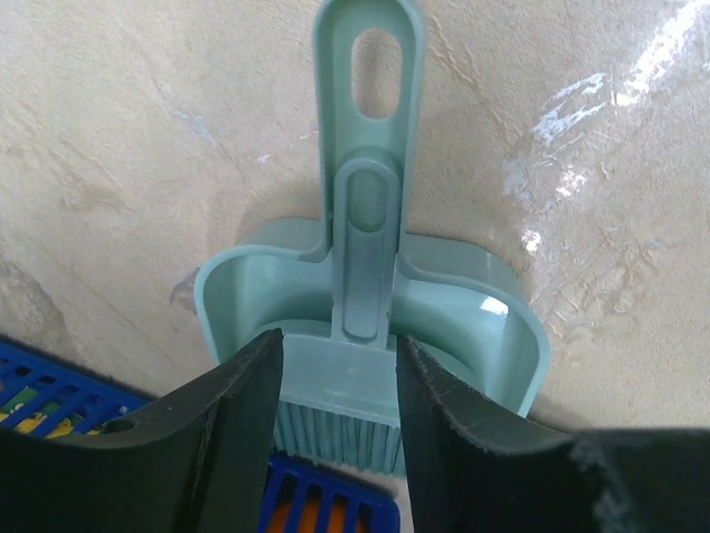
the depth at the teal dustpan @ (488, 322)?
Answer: 181 mm
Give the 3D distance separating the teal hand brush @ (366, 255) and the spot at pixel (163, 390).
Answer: 179 mm
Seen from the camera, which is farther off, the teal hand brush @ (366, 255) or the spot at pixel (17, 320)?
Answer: the spot at pixel (17, 320)
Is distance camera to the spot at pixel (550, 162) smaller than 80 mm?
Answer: nope
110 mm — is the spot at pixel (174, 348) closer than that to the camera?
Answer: nope
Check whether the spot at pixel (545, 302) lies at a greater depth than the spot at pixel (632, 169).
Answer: yep
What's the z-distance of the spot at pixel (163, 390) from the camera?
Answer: 256 mm
